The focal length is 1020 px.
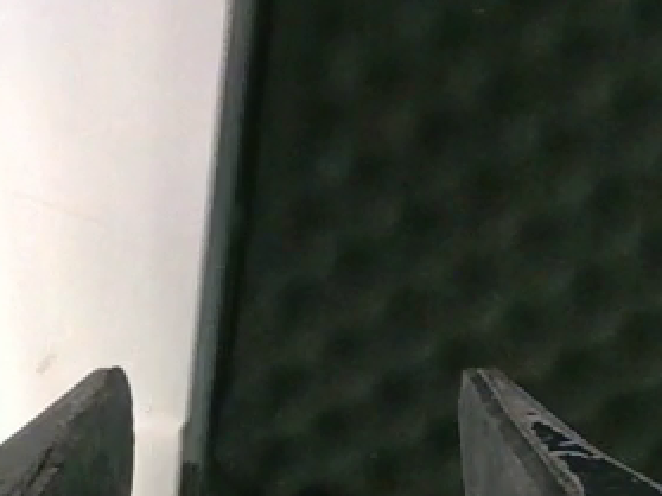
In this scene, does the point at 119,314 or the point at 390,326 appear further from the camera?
the point at 119,314

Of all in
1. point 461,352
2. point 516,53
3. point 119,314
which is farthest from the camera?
point 119,314

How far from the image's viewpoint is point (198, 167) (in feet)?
1.245

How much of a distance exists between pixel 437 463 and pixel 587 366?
0.161 ft

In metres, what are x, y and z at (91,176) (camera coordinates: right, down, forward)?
(-0.088, -0.026, 0.373)

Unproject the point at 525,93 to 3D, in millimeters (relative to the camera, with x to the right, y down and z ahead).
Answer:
(49, -38, 258)

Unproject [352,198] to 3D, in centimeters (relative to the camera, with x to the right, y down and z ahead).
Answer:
(0.5, -1.3, 26.4)

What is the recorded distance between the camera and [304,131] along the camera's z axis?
0.259 m

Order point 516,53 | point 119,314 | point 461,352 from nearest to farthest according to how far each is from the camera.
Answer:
point 516,53 < point 461,352 < point 119,314

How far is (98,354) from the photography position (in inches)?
13.70

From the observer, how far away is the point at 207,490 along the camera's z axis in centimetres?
27.4

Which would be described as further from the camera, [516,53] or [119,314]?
[119,314]

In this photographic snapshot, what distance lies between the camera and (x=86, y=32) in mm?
396

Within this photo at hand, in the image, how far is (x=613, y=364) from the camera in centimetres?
27.9

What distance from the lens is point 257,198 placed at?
26.3 cm

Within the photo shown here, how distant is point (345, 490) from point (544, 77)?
12.4 centimetres

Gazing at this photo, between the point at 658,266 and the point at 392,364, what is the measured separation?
0.246ft

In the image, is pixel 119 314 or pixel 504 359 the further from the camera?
pixel 119 314

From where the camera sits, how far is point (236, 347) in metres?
0.273

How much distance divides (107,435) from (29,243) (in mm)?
251

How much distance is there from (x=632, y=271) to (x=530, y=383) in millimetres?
40

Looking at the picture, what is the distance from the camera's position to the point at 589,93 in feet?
0.847

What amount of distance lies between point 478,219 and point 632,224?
41mm
